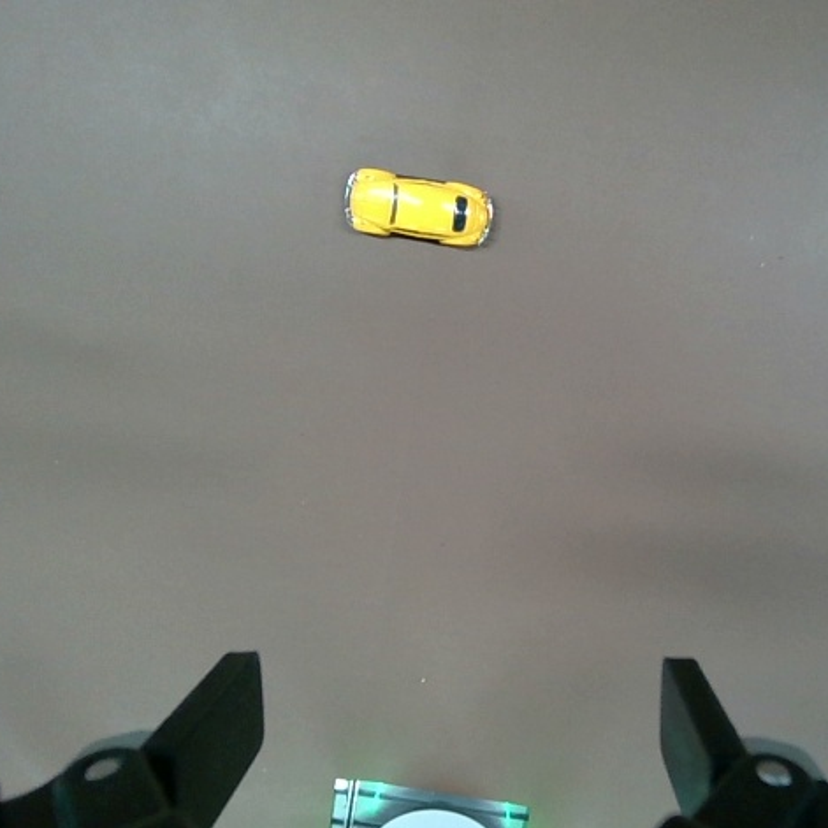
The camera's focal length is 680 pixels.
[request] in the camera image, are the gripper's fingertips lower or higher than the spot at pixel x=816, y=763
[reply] Higher
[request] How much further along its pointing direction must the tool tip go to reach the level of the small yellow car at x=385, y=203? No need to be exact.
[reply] 0.37 m
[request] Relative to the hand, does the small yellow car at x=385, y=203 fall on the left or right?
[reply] Left
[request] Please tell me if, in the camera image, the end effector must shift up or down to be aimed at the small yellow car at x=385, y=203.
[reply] Up
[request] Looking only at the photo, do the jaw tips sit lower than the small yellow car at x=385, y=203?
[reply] Yes
